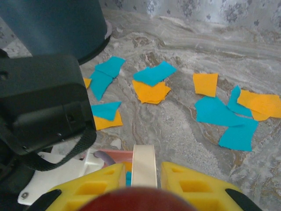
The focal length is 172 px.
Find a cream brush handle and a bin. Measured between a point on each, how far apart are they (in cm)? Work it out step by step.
Cream brush handle: pixel (144, 160), depth: about 9.6 cm
Bin: pixel (53, 26), depth: about 36.4 cm
Offset across the image: about 27.6 cm
Depth offset = 36.4 - 9.6 = 26.8 cm
Total distance = sqrt(offset across the image^2 + depth offset^2) = sqrt(27.6^2 + 26.8^2) = 38.5 cm
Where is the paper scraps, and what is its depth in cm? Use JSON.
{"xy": [152, 83], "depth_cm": 37.3}
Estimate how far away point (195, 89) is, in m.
0.35
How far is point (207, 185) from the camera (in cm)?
6.5
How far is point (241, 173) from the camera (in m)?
0.25
